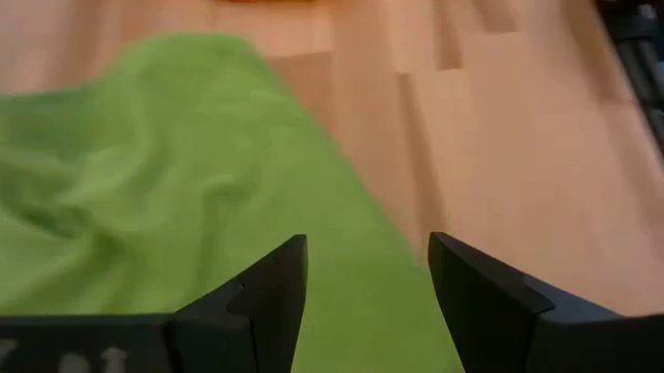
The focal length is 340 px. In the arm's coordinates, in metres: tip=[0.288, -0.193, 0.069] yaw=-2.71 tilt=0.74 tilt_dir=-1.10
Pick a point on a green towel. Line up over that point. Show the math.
Green towel: pixel (171, 165)
Where the gripper would land: (359, 280)
Error right in the image: about -0.121 m
Error up in the image: about 0.074 m
Image right, in the arm's axes = (cos(yaw), sin(yaw)) = (cos(-2.71), sin(-2.71)) = (-0.908, -0.418)
Image up, in the arm's axes = (-sin(yaw), cos(yaw)) = (0.418, -0.908)
Move = error right * image right + error up * image up = -0.121 * (-0.908, -0.418) + 0.074 * (0.418, -0.908) = (0.141, -0.017) m
Target = tip + move = (0.288, -0.193) + (0.141, -0.017) = (0.429, -0.210) m
Length of the move = sqrt(0.141^2 + (-0.017)^2) = 0.142 m
Lined up before moving (within 0.02 m)? 0.142 >= 0.02, so no
